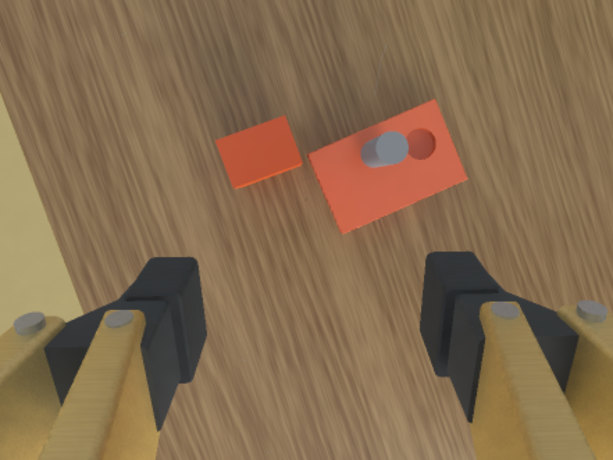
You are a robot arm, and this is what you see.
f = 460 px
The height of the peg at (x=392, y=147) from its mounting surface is 5.2 centimetres.
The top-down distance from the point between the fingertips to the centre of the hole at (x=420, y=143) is 9.4 centimetres.
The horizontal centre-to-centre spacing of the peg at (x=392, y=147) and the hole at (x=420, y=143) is 3.1 centimetres.
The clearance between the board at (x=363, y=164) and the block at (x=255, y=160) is 0.6 centimetres.
